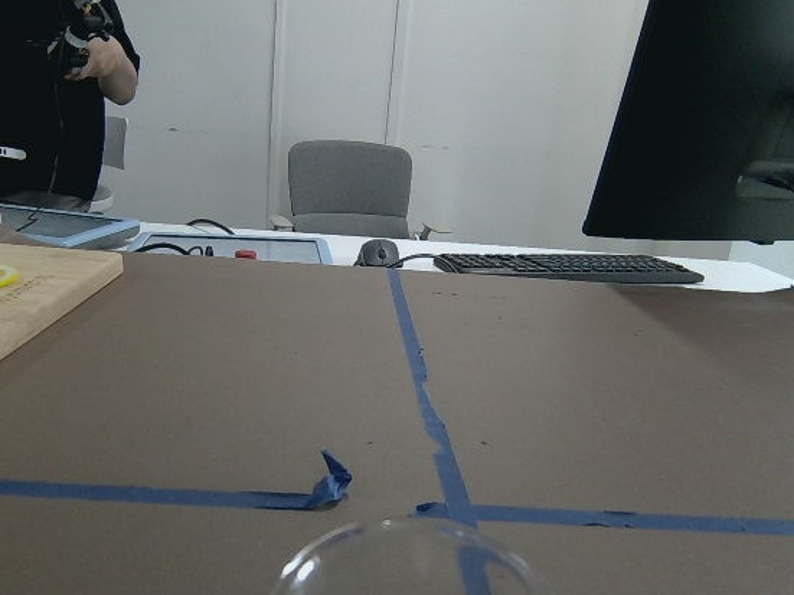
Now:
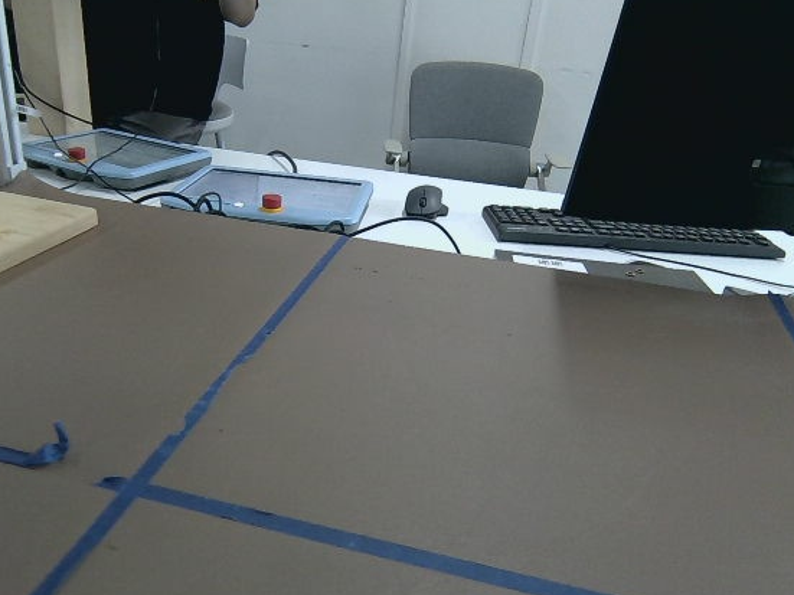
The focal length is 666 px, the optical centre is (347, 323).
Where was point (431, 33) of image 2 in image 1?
[299, 116]
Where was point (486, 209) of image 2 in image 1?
[438, 258]
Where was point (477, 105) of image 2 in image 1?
[353, 181]
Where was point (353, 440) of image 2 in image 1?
[619, 434]
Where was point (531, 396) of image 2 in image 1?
[718, 379]
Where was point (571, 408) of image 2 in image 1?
[761, 384]
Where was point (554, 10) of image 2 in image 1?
[410, 94]
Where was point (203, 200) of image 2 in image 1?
hidden
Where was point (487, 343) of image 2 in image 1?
[627, 341]
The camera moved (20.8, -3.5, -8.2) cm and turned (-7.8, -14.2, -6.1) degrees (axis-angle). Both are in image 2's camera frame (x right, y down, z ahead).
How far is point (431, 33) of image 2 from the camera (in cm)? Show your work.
Match in image 1: (299, 116)
Lens distortion: small
With the camera's turn undone = (299, 116) rotated by (7.8, 14.2, 6.1) degrees = (497, 11)
Disparity in x = 497 − 431 = 66 px
Pixels from centre = 497 − 347 = 150 px
Depth = (focal length × move right − pixels from centre × move ahead) ÷ disparity = (666 × 20.8 − 150 × (-8.2)) ÷ 66 = (13852.8 − (-1230)) ÷ 66 = 15082.8 ÷ 66 = 228.5 cm
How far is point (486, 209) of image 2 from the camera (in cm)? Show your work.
Match in image 1: (438, 258)
Lens distortion: small
With the camera's turn undone = (438, 258) rotated by (7.8, 14.2, 6.1) degrees = (632, 177)
Disparity in x = 632 − 486 = 146 px
Pixels from centre = 632 − 347 = 285 px
Depth = (focal length × move right − pixels from centre × move ahead) ÷ disparity = (666 × 20.8 − 285 × (-8.2)) ÷ 146 = (13852.8 − (-2337)) ÷ 146 = 16189.8 ÷ 146 = 110.9 cm
